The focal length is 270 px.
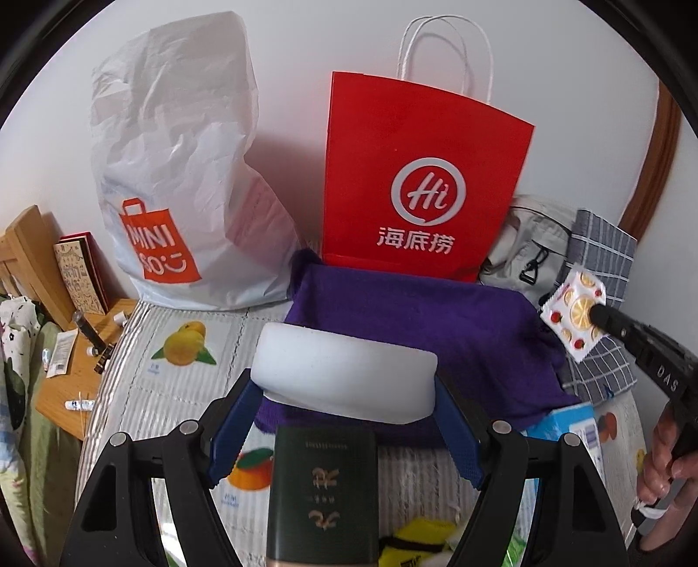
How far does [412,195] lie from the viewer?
270 mm

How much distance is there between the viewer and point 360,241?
0.321m

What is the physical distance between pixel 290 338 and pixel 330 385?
0.025 metres

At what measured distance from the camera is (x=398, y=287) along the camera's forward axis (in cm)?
35.0

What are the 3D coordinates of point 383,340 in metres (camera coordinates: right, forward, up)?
(0.047, 0.319, -0.045)

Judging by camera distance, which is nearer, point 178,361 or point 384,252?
point 178,361

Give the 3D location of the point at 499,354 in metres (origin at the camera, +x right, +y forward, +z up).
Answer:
(0.211, 0.319, -0.070)

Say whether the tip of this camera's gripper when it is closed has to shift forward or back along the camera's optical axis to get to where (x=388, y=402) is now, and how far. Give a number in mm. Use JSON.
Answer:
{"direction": "back", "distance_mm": 30}

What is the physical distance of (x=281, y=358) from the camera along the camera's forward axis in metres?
0.105

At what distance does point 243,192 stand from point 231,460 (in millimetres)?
212

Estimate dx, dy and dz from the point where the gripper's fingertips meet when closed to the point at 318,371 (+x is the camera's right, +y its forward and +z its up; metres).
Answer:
(-0.010, -0.027, 0.008)

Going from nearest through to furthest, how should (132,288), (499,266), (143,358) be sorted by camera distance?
(143,358) < (499,266) < (132,288)

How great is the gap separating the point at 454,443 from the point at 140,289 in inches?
15.63

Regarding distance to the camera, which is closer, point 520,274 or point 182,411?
point 182,411

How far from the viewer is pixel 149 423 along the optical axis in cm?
21.2

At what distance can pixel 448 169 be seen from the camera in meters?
0.244

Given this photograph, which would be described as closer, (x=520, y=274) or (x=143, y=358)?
(x=143, y=358)

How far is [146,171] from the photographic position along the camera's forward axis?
15.1 centimetres

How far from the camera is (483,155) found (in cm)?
22.9

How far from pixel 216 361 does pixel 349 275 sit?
7.70 inches

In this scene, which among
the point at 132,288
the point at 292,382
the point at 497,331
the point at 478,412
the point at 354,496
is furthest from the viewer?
the point at 132,288

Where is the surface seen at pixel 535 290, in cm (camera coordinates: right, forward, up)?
(30.4, 35.0, 2.0)

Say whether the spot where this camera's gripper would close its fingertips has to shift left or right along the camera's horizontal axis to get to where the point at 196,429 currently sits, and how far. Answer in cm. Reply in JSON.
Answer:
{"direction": "left", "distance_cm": 4.5}

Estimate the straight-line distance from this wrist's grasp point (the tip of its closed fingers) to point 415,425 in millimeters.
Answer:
136

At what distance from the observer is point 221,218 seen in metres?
0.198

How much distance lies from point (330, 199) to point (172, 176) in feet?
0.560

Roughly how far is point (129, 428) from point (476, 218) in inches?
18.69
